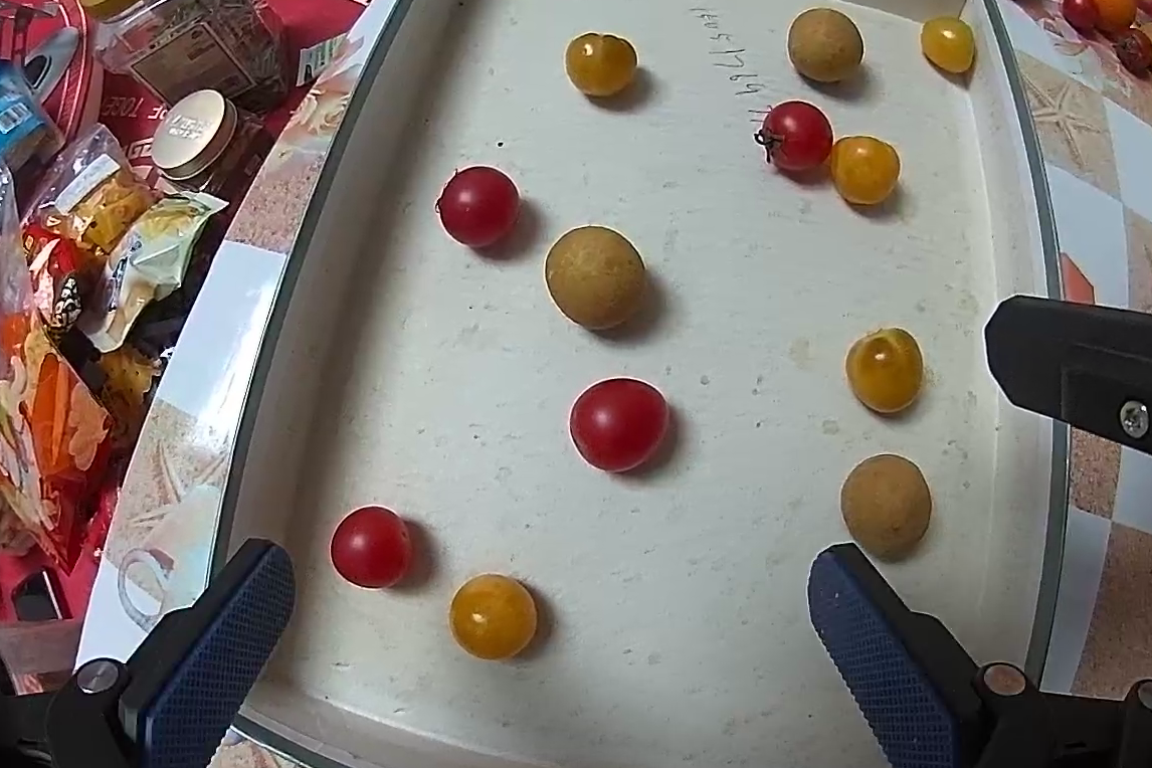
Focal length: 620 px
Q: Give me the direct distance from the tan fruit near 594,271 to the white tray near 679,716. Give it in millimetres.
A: Somewhere around 118 millimetres.
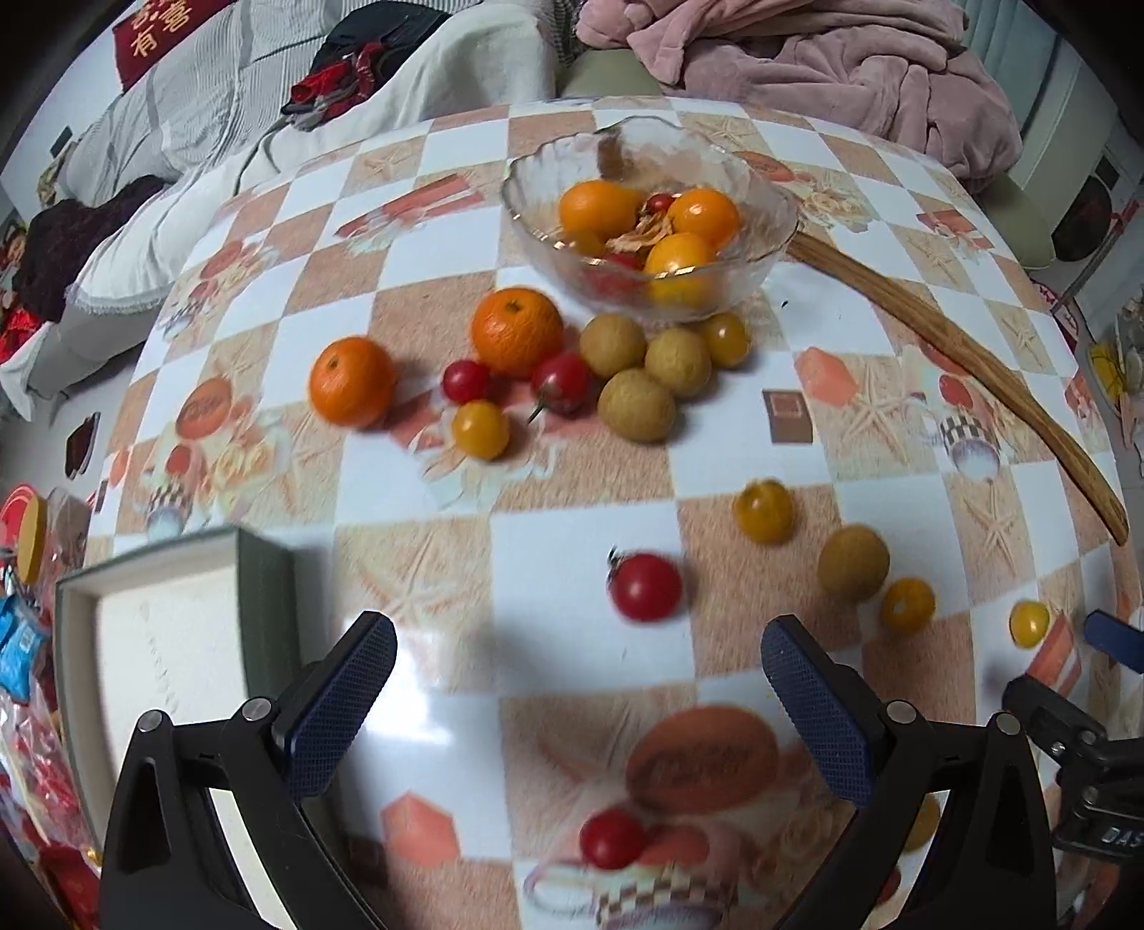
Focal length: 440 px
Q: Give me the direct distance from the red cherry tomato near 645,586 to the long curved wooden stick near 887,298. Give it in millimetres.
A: Somewhere around 204 millimetres.
